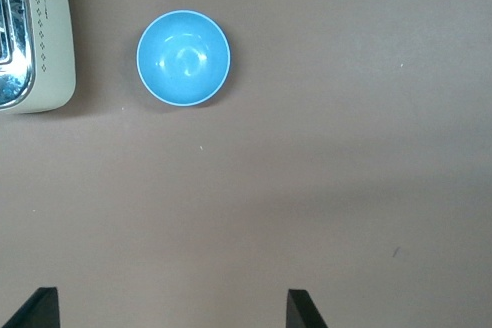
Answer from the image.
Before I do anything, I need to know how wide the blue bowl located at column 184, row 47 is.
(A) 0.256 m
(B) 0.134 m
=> B
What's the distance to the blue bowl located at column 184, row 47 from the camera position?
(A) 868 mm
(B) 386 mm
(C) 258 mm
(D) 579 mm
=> D
